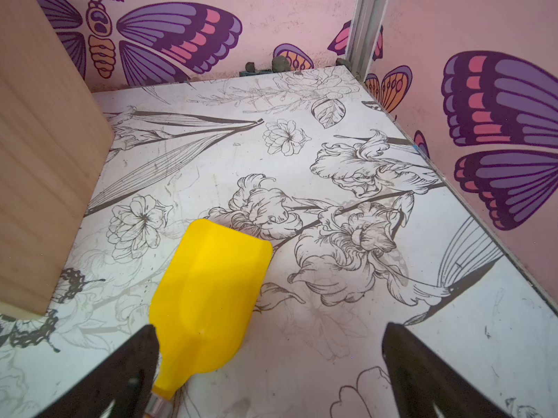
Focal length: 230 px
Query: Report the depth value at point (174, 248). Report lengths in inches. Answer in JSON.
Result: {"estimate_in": 7.6}
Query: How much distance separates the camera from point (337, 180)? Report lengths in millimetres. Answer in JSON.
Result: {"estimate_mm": 242}
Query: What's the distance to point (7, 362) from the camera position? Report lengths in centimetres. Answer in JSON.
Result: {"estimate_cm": 14.6}
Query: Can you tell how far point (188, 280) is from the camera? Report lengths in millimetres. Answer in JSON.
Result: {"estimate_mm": 166}
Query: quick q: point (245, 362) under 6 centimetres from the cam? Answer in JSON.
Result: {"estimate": false}
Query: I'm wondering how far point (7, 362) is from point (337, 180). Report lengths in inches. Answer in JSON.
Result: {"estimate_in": 11.0}
